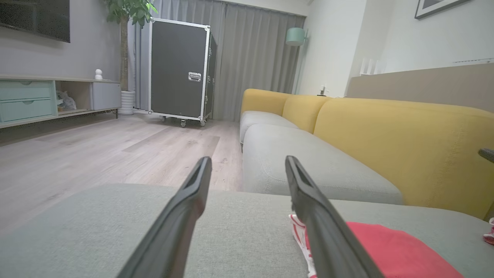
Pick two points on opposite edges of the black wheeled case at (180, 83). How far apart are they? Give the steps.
Physical size ~ 116.7 cm
Opposite edges: (179, 118), (184, 22)
Apparent size = sqrt((184 - 179)**2 + (118 - 22)**2) = 96 px
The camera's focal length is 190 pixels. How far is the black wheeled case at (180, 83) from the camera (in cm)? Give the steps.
Distance = focal length * physical size / apparent size = 190 * 116.7 / 96 = 231.0 cm
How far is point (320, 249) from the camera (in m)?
0.061
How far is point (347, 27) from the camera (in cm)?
188.3
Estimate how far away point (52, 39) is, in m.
1.790
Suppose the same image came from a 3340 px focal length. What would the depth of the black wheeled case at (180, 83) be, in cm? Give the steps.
Distance = focal length * physical size / apparent size = 3340 * 116.7 / 96 = 4060.2 cm
